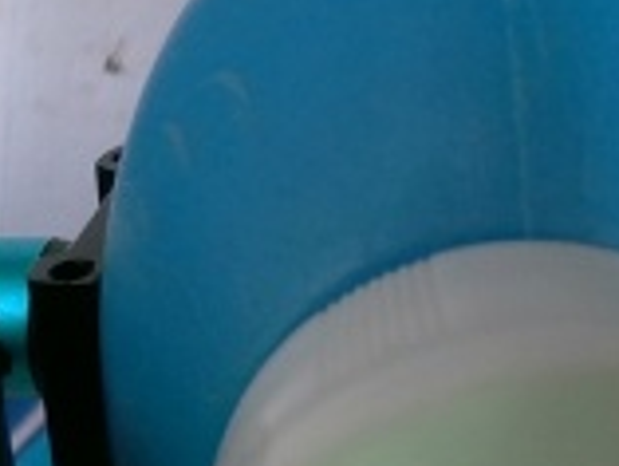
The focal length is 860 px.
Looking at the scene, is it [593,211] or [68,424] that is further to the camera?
[68,424]

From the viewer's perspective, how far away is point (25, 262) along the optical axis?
0.357 feet

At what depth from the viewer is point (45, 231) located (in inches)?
14.08

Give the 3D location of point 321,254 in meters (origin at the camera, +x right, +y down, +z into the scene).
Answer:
(0.001, 0.002, 0.083)

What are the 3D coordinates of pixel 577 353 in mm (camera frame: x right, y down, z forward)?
(20, 9, 62)

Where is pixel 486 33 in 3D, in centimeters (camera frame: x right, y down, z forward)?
(1.8, -2.1, 8.7)

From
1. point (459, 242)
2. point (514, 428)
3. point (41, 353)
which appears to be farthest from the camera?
point (41, 353)

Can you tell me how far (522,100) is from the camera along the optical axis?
85 millimetres

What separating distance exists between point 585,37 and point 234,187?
40mm

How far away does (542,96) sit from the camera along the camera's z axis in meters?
0.085

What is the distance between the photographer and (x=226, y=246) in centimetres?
8.7

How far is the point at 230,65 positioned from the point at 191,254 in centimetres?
2.1

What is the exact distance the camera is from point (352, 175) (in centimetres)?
8.4

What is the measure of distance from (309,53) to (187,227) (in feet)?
0.073

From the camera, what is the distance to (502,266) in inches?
2.99

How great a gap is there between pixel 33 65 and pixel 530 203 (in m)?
0.291

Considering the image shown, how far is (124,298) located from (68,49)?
26.1 centimetres

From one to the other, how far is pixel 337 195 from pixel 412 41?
0.059 ft

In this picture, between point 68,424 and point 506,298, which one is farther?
point 68,424

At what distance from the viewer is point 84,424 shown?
0.104m

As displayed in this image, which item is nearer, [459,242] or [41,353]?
[459,242]

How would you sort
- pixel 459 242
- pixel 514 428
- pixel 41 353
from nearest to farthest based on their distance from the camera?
pixel 514 428, pixel 459 242, pixel 41 353

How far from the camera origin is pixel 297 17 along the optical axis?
0.091m
